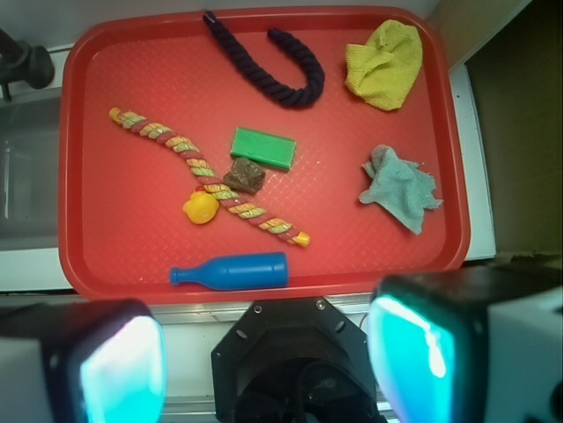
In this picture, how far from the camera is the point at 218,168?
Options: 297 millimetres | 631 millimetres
297 millimetres
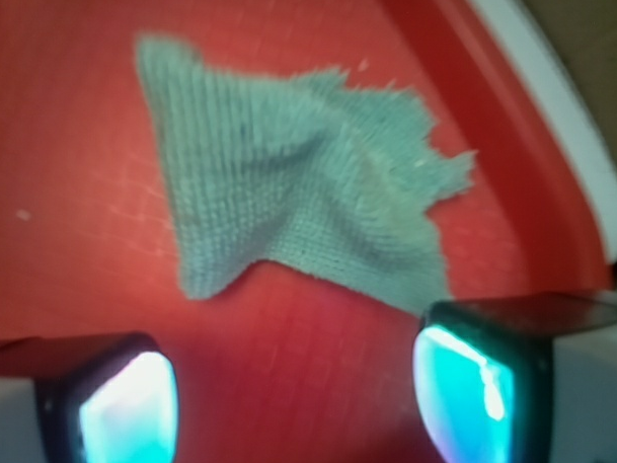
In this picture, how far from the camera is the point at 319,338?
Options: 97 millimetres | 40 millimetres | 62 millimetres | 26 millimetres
97 millimetres
